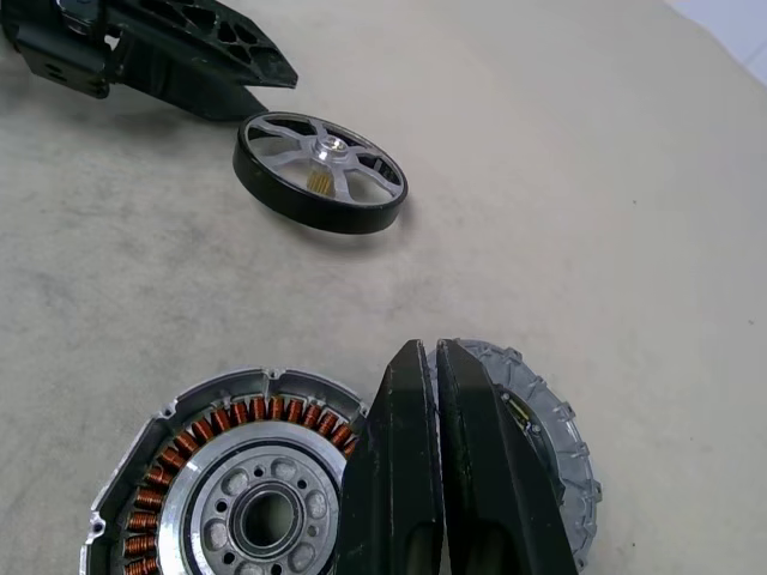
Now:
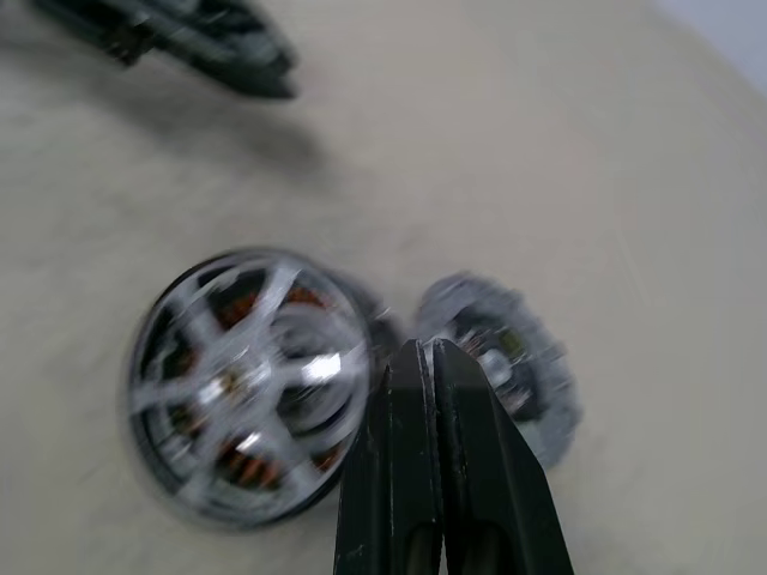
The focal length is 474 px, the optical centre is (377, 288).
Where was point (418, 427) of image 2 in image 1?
on the gripper
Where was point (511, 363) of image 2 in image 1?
hidden
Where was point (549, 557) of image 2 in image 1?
on the gripper
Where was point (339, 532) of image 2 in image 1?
on the gripper
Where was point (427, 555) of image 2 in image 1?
on the gripper
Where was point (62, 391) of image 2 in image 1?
out of view
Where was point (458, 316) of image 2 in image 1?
hidden
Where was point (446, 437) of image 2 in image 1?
on the gripper
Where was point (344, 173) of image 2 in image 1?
hidden
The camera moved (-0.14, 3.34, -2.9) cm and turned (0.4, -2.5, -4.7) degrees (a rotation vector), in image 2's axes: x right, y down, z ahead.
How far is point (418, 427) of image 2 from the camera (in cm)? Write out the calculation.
In image 1: it moves with the camera, so can't triangulate
Depth ≈ 7.1 cm
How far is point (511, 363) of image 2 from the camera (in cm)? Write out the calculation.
In image 1: hidden, so can't triangulate
Depth ≈ 22.0 cm
